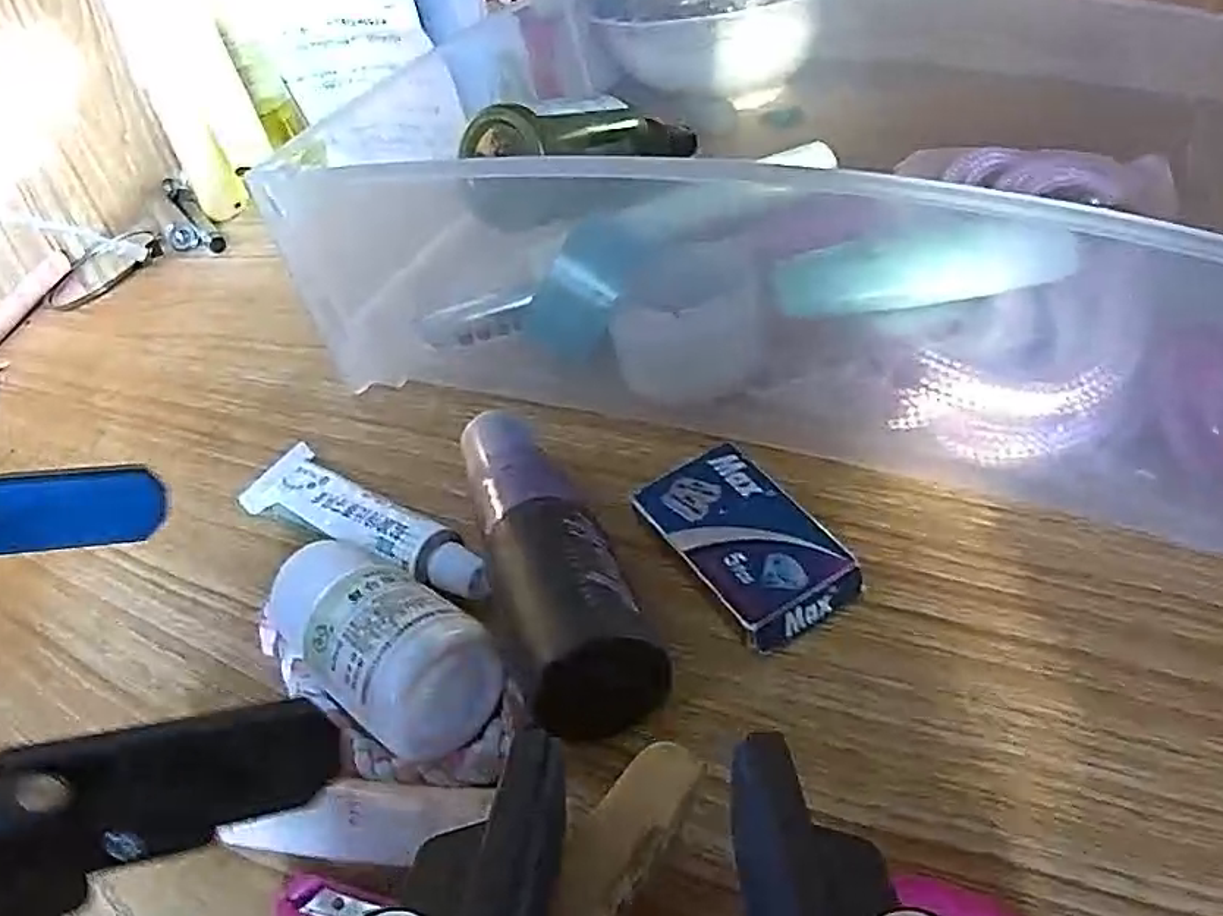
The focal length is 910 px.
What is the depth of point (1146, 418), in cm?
15.1
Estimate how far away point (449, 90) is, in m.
0.262
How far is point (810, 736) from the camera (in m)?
0.160
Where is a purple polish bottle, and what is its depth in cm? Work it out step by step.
Pixel: (552, 578)
Edges: (485, 609), (610, 544)
Apparent span = √((610 − 485)² + (609 − 544)²) = 141 px
Physical span ≈ 2.7 cm
Distance = focal length × physical span / apparent span = 910 × 2.7 / 141 = 17.4 cm
